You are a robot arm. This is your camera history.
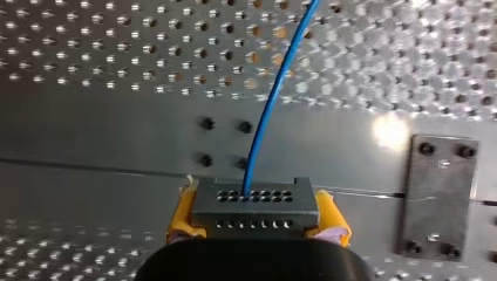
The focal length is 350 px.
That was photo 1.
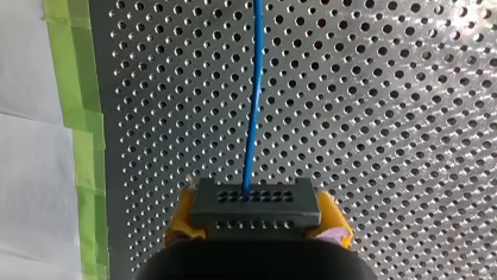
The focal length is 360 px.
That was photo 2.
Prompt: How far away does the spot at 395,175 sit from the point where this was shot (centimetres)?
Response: Roughly 38.8 cm from the viewpoint.

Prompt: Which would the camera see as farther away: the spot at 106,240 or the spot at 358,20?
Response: Farther: the spot at 106,240

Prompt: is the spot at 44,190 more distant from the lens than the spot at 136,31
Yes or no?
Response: Yes

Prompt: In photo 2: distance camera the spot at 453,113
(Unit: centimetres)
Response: The depth is 35.3 cm.

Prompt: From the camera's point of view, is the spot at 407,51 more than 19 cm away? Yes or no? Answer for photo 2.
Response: Yes

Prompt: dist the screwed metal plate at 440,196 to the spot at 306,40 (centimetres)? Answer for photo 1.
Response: Roughly 16.0 cm in a straight line.

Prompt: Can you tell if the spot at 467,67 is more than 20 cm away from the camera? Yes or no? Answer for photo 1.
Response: Yes

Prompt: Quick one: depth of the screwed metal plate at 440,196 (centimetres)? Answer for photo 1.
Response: I'd say 27.8 cm.

